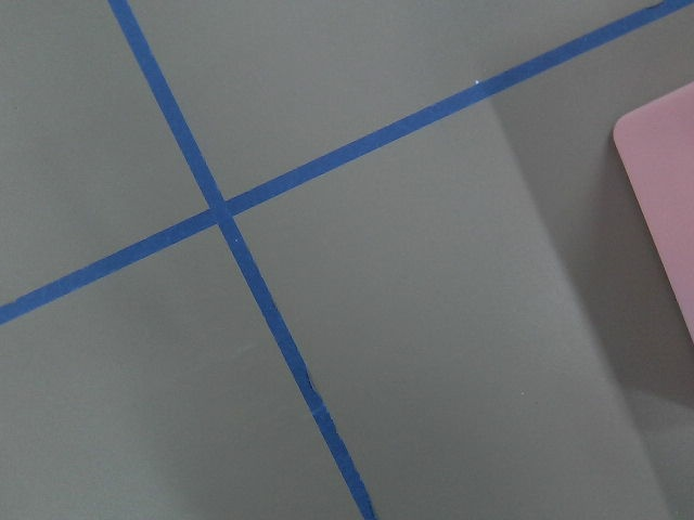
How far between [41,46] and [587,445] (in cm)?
42.6

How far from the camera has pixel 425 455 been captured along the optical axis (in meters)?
0.331

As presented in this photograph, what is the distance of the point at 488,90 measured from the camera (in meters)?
0.316

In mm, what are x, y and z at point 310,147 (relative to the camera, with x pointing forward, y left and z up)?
(310, 22, 70)

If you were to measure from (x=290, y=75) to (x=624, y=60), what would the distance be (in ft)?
0.703

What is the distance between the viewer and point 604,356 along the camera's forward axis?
0.336m

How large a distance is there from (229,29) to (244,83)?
0.033m

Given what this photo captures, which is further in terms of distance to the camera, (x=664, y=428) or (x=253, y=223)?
(x=664, y=428)

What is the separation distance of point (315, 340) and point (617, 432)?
0.216 m

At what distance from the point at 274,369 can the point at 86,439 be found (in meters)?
0.124

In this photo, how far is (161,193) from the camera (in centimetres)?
30.5

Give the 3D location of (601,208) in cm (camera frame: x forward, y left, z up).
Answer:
(32.8, -16.6, 3.5)

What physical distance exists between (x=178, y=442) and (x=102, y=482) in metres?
0.053

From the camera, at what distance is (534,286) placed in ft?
1.078

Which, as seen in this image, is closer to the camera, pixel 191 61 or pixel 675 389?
pixel 191 61

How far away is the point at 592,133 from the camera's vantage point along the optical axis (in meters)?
0.324

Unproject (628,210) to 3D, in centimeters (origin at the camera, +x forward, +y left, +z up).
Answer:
(33.0, -18.5, 3.4)

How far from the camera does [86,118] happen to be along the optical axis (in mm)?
298

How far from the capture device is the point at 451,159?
318 millimetres

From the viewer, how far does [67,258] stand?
303mm
